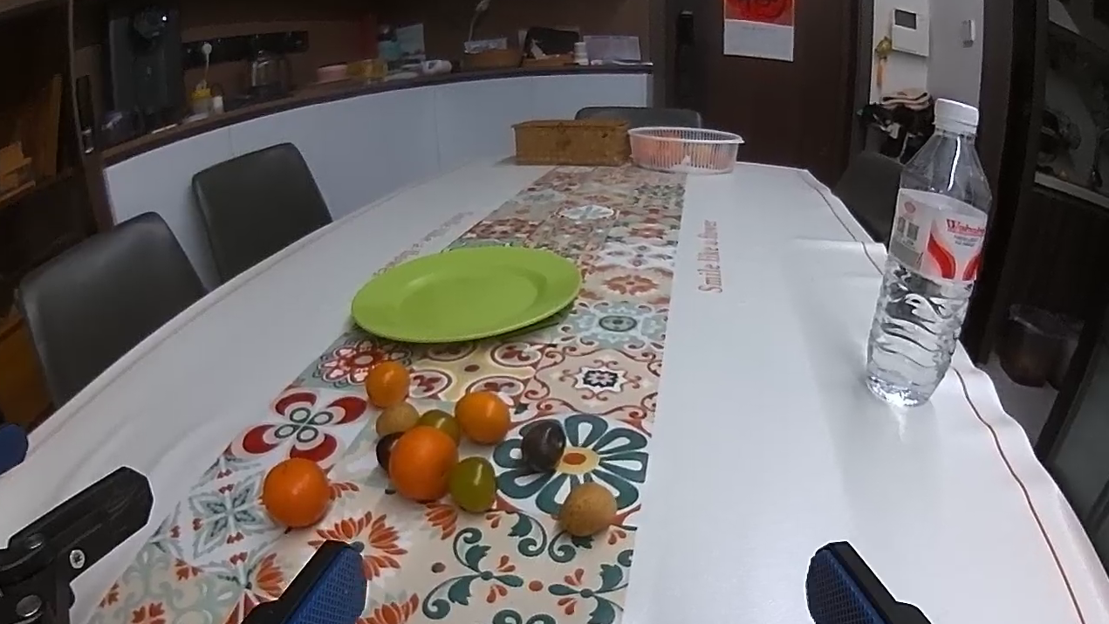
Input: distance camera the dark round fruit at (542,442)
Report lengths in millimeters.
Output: About 298 millimeters from the camera.
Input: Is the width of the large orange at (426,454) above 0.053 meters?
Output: nope
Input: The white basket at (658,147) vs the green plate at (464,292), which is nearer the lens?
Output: It looks like the green plate is nearer.
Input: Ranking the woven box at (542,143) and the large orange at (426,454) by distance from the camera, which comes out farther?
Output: Farther: the woven box
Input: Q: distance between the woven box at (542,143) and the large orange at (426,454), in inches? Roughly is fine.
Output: Around 41 inches.
